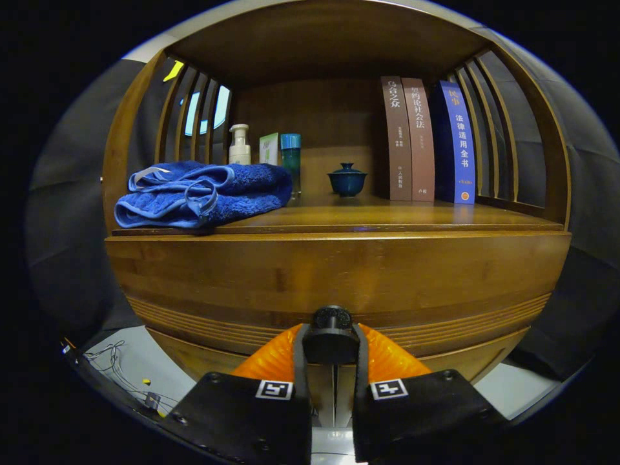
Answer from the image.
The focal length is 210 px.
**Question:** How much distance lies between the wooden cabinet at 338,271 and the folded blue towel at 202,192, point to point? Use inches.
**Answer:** Approx. 5.2 inches.

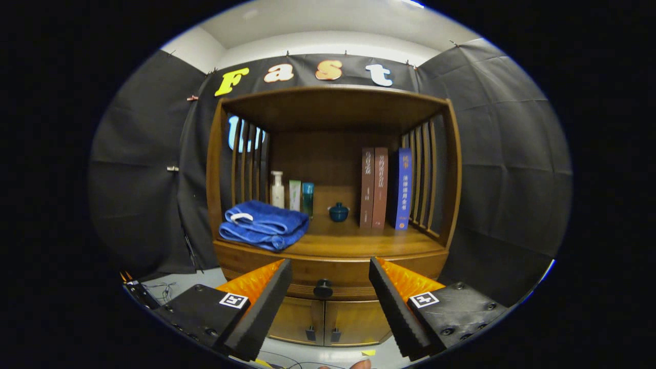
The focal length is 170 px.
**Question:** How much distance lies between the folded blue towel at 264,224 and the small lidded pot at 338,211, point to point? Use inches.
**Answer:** Approx. 9.7 inches.

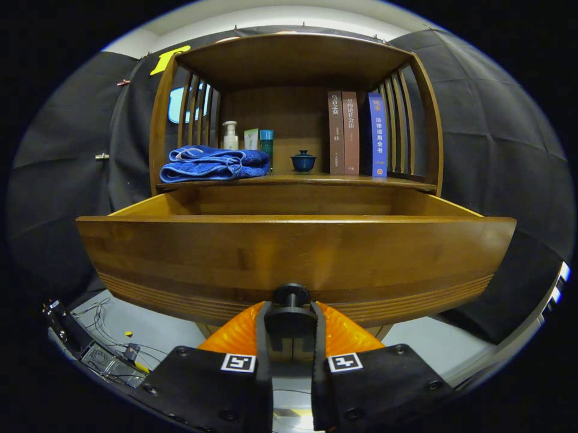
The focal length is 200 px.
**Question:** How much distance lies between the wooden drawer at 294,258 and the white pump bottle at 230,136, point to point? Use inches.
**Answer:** Approx. 19.7 inches.

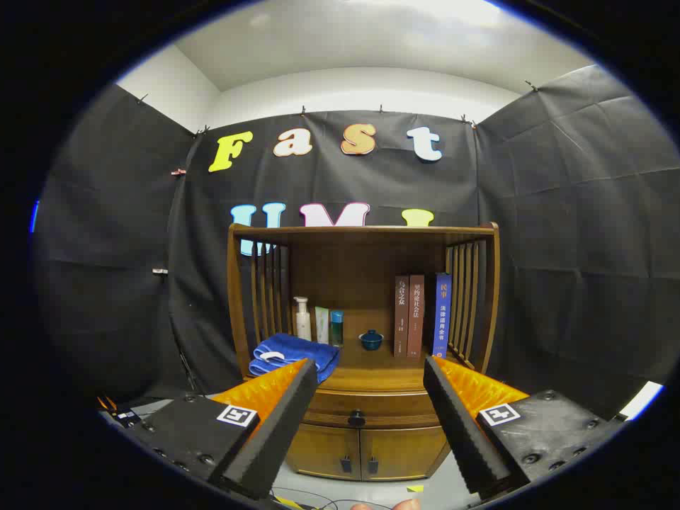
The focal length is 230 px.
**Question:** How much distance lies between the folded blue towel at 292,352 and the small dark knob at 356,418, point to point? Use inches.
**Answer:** Approx. 9.0 inches.

